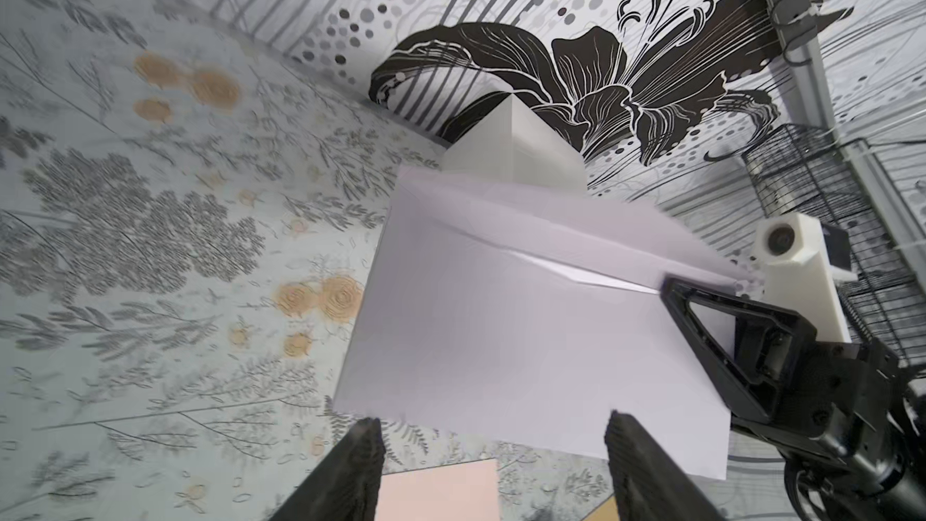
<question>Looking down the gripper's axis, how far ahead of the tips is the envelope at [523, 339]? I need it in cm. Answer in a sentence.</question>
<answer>For the fingertips to be even with the envelope at [523, 339], the arm must advance 8.0 centimetres.</answer>
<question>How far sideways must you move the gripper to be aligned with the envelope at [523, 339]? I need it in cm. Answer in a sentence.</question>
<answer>To line the gripper up with the envelope at [523, 339], it needs to move 1.8 centimetres to the right.</answer>
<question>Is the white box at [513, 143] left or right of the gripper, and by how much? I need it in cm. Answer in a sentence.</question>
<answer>The sideways correction needed to align the end effector with the white box at [513, 143] is 2.9 centimetres to the right.</answer>
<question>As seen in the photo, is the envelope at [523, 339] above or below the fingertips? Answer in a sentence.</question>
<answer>In the photo, the envelope at [523, 339] is above the fingertips.</answer>
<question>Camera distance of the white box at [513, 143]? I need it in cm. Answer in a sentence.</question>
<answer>The white box at [513, 143] lies at roughly 40.9 centimetres from the camera.</answer>
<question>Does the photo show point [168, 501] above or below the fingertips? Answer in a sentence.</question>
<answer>In the photo, point [168, 501] is below the fingertips.</answer>
